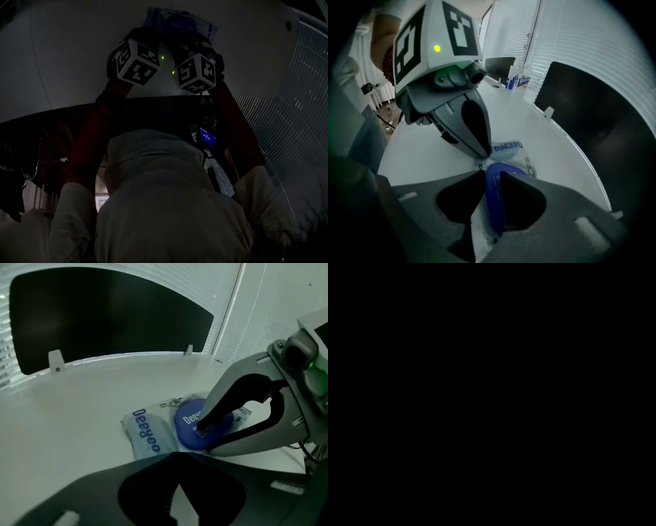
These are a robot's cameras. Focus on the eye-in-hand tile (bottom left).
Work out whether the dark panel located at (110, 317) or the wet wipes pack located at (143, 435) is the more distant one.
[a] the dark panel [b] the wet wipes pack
[a] the dark panel
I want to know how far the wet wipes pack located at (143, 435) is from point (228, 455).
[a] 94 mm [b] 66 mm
[a] 94 mm
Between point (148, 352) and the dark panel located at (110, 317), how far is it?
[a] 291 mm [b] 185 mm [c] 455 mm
[b] 185 mm
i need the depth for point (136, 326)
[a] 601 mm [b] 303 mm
[b] 303 mm
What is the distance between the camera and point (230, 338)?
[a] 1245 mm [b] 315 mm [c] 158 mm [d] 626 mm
[d] 626 mm
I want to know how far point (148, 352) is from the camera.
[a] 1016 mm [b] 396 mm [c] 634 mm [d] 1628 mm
[b] 396 mm
